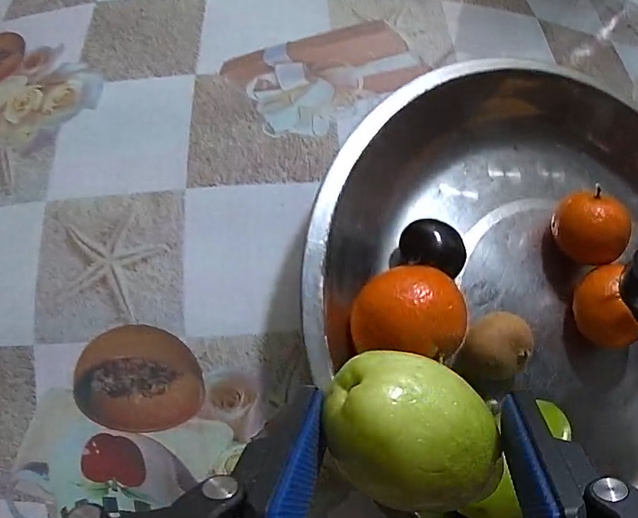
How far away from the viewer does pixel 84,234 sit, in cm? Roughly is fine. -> 18 cm.
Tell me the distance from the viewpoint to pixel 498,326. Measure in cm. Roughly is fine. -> 17 cm.
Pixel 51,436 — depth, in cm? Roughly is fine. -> 16 cm.
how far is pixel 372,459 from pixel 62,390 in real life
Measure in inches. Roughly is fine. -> 5 in.
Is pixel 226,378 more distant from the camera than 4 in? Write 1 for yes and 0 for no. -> 1
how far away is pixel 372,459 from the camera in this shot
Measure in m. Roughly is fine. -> 0.10 m.
